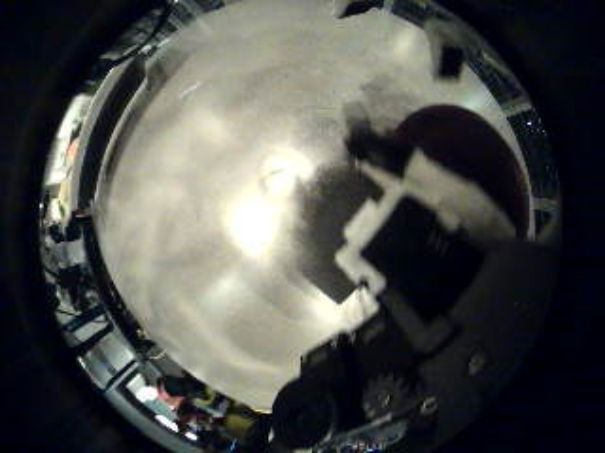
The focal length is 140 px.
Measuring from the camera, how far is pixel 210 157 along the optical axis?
10.2 cm

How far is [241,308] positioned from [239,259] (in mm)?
51

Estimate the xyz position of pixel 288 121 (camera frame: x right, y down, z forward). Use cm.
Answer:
(-0.9, -7.8, 9.4)

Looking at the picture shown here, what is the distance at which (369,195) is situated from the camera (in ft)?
0.315

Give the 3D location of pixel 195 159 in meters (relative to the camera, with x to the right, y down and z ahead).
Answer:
(-0.095, -0.058, 0.103)

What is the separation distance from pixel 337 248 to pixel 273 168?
0.245ft

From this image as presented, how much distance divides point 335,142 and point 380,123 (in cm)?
4.3

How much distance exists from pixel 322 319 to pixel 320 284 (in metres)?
0.038

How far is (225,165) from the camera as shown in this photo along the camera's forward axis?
0.102 m

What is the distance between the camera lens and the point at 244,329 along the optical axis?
11.8 centimetres

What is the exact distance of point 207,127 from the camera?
99 millimetres

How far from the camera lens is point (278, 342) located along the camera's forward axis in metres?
0.116

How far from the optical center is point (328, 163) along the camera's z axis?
0.096 meters

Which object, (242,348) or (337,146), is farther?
(242,348)

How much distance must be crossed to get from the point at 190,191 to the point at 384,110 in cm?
18.3

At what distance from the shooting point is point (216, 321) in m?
0.120

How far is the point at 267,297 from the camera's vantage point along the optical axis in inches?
4.37

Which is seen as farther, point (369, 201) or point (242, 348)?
point (242, 348)

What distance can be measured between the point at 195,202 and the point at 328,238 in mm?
116

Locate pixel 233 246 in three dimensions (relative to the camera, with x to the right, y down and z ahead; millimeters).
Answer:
(-54, 19, 108)
